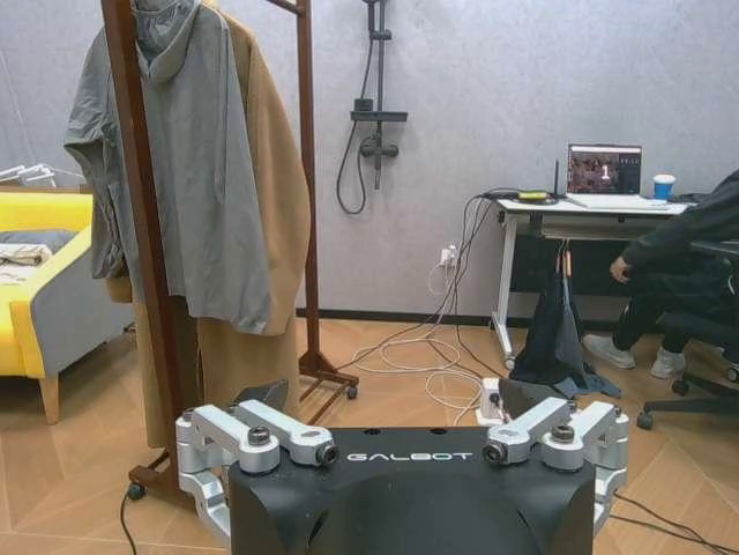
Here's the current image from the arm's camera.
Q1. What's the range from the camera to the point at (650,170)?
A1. 2.26 meters

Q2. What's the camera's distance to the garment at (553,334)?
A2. 1.81 meters

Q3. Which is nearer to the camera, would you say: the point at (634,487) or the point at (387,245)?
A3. The point at (634,487)

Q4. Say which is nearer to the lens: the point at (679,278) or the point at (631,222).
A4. The point at (679,278)

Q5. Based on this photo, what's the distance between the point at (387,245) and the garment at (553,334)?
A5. 1.01 meters

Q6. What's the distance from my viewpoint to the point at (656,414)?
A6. 1.74 meters

